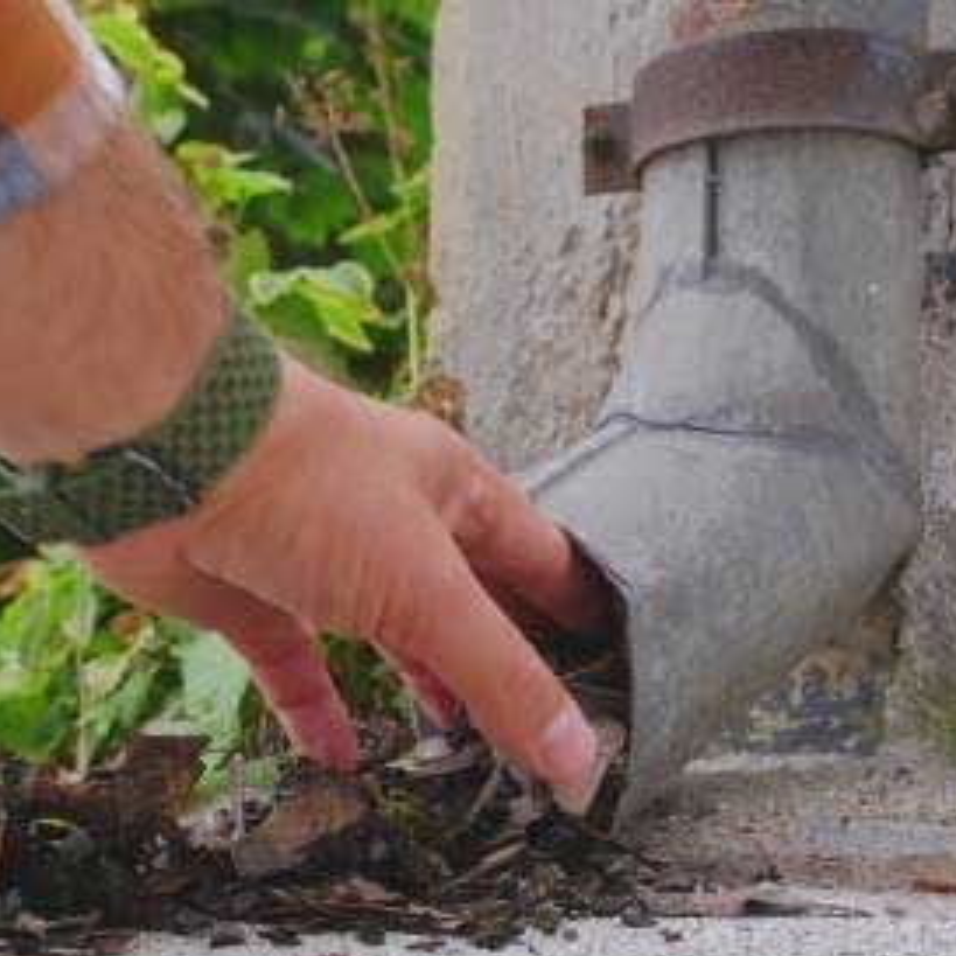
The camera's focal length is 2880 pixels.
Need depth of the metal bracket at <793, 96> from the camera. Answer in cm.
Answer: 87.8
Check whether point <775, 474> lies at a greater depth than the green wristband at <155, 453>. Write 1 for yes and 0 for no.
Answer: 1
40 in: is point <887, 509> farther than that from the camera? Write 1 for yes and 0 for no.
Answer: 0
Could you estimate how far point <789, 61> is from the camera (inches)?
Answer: 34.6
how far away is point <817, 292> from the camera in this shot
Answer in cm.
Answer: 88.1
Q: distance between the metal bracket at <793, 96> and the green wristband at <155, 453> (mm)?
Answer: 334
